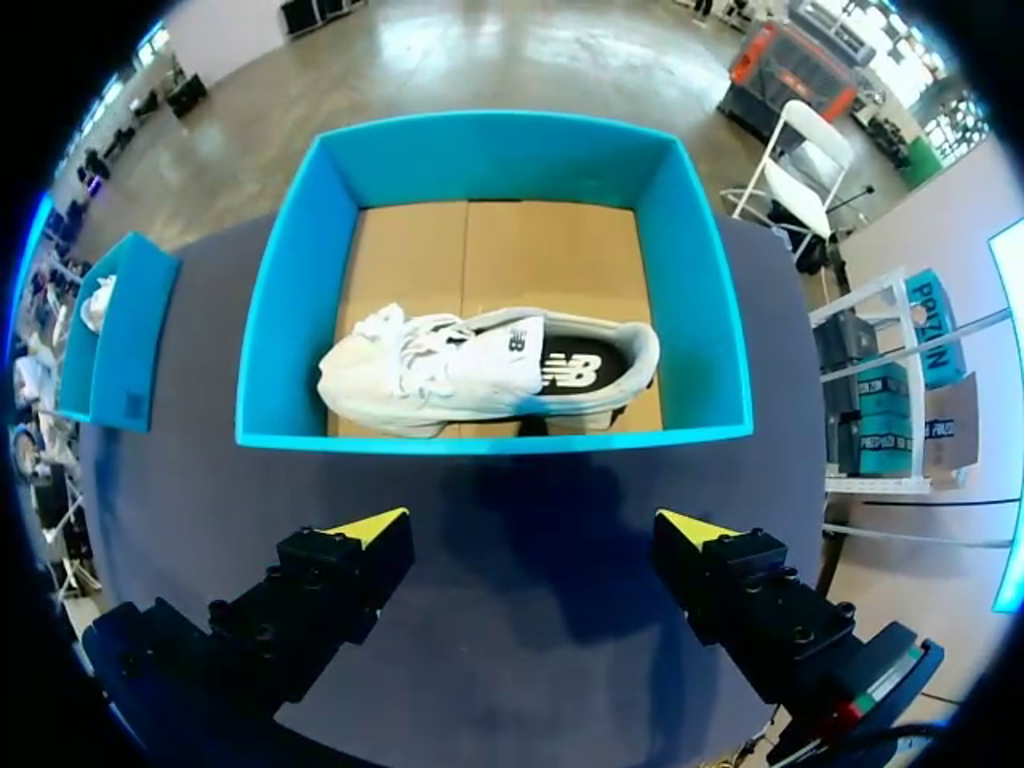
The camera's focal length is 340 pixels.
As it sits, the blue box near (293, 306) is 13.7 centimetres tall.
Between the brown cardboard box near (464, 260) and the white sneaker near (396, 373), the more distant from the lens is the brown cardboard box.
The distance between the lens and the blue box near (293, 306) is 23.5 centimetres.
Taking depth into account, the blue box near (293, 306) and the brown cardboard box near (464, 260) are 18.8 centimetres apart.
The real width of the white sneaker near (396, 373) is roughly 7.7 centimetres.
